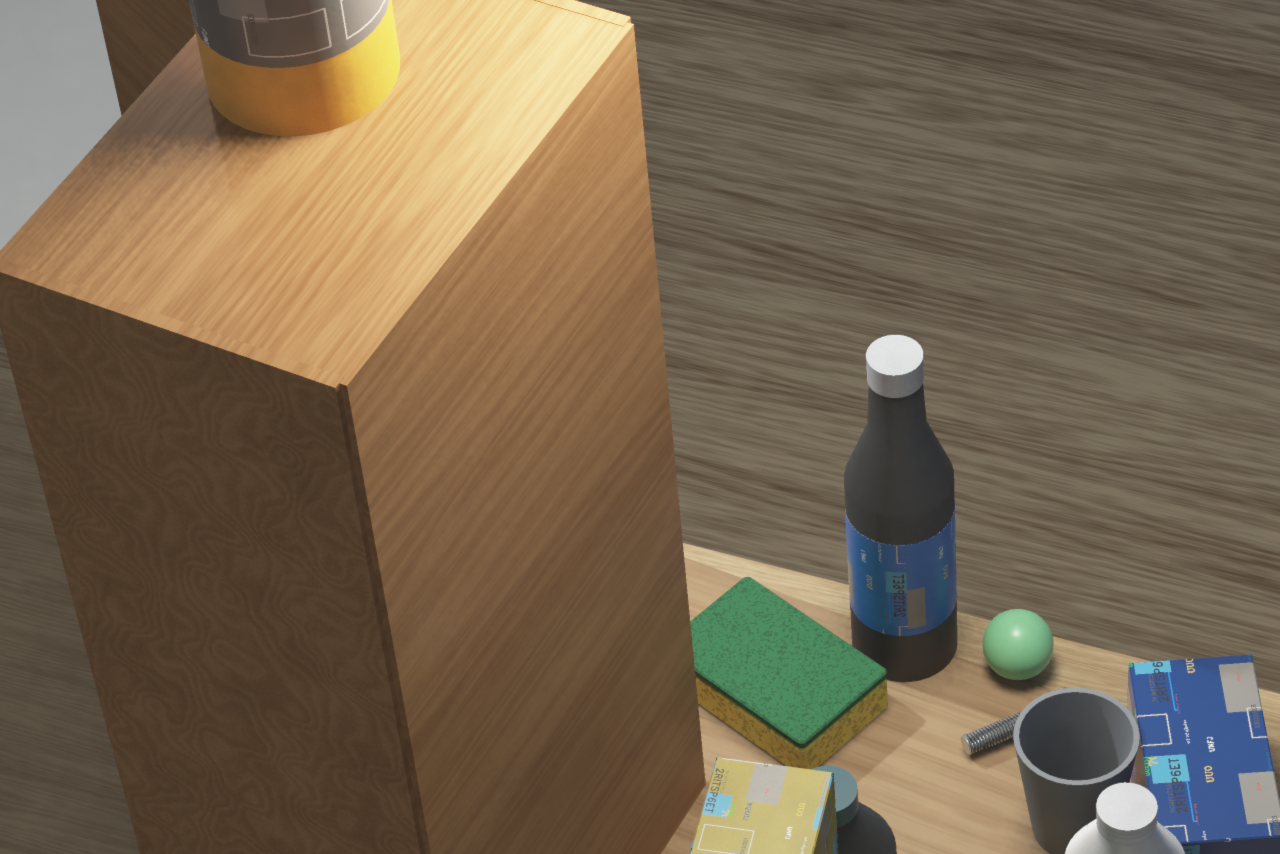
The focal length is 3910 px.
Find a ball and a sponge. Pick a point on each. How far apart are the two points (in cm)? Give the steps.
Ball: at (1017, 644), depth ≈ 216.6 cm
Sponge: at (782, 676), depth ≈ 216.7 cm
Offset across the image ≈ 13.1 cm
Depth offset = 216.7 - 216.6 = 0.1 cm
Distance = √(offset across the image² + depth offset²) = √(13.1² + 0.1²) = 13.1 cm
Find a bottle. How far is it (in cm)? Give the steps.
Location: (901, 523)
Edge pixels: (845, 509), (954, 507)
Apparent size = √((954 - 845)² + (509 - 507)²) = 109 px
Real size ≈ 5.9 cm
Depth = focal length · real size / apparent size = 3910 · 5.9 / 109 = 211.6 cm
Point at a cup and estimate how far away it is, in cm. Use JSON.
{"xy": [1071, 759], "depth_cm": 211.6}
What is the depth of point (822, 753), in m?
2.155
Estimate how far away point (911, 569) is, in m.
2.131
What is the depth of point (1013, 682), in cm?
219.3
